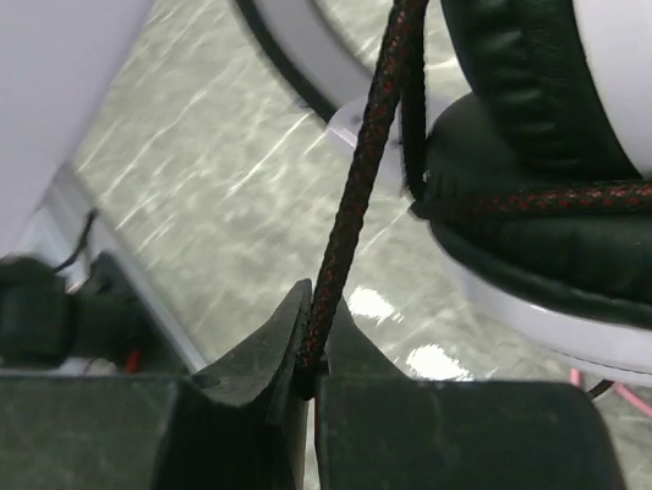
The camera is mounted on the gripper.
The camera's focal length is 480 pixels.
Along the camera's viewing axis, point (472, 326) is 28.9cm out.
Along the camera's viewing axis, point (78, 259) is 55.9cm out.
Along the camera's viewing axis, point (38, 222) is 65.1cm out.
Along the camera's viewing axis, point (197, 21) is 53.6cm out.
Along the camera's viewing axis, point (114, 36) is 60.3cm out.
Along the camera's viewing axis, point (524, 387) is 3.4cm out.
